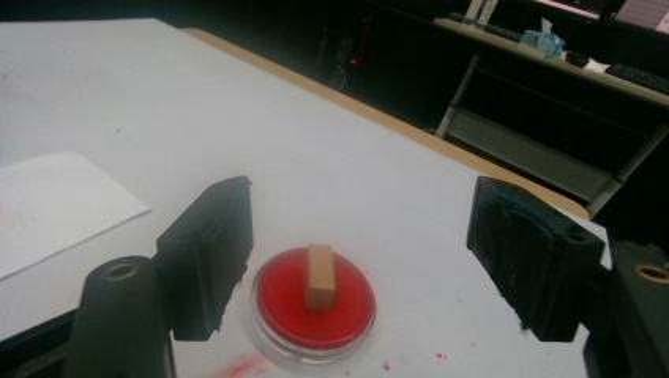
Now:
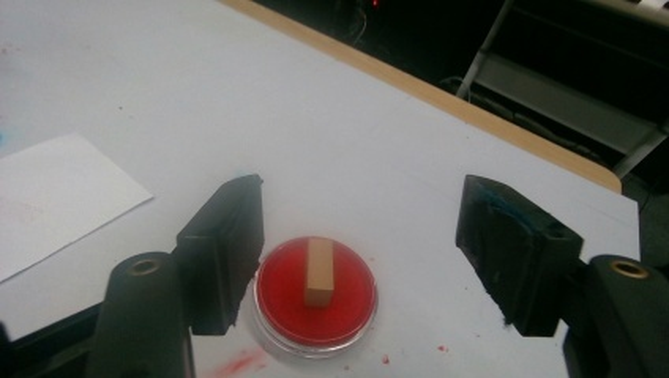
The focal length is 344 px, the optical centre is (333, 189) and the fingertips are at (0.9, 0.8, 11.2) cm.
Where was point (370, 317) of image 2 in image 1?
[370, 321]
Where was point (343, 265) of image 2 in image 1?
[341, 272]
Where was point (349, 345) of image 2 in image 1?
[350, 350]
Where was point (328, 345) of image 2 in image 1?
[330, 348]
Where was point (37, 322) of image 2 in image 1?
[24, 323]
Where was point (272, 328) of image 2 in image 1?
[272, 331]
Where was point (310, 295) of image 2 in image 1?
[310, 297]
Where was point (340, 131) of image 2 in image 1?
[330, 158]
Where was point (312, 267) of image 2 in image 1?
[314, 268]
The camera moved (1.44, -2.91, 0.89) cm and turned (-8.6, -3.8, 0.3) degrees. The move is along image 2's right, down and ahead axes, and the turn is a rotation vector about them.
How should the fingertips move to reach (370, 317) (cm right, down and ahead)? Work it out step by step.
Match in image 1: (370, 321)
Lens distortion: small
With the camera's turn undone = (370, 321) rotated by (8.6, 3.8, -0.3) degrees = (392, 265)
Disparity in y = 265 - 317 = -52 px
Pixels from centre = 265 - 189 = 76 px
Depth = (focal length * move down - pixels from centre * move ahead) / disparity = (344 * (-2.91) - 76 * 0.89) / (-52) = (-1001.04 - 67.64) / (-52) = -1068.68 / (-52) = 20.6 cm
Right of the camera = (x - centre x) * depth / focal length = (370 - 333) * 20.6 / 344 = 2.2 cm
Down from the camera = (y - centre y) * depth / focal length = (317 - 189) * 20.6 / 344 = 7.7 cm
From the fingertips = (right, down, depth) - fingertips = (2.2, 7.7, 20.6) - (0.9, 0.8, 11.2) = (1.3, 6.9, 9.4) cm
Would closing now pinch that exact spot? no
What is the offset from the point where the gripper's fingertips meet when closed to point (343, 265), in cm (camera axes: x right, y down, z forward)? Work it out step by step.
Match in image 1: (341, 272)
Lens distortion: small
With the camera's turn undone = (341, 272) rotated by (8.6, 3.8, -0.3) degrees = (364, 219)
Disparity in y = 219 - 265 = -46 px
Pixels from centre = 219 - 189 = 30 px
Depth = (focal length * move down - pixels from centre * move ahead) / disparity = (344 * (-2.91) - 30 * 0.89) / (-46) = (-1001.04 - 26.7) / (-46) = -1027.74 / (-46) = 22.3 cm
Right of the camera = (x - centre x) * depth / focal length = (343 - 333) * 22.3 / 344 = 0.6 cm
Down from the camera = (y - centre y) * depth / focal length = (265 - 189) * 22.3 / 344 = 4.9 cm
From the fingertips = (right, down, depth) - fingertips = (0.6, 4.9, 22.3) - (0.9, 0.8, 11.2) = (-0.3, 4.1, 11.1) cm
Would closing now pinch that exact spot? no
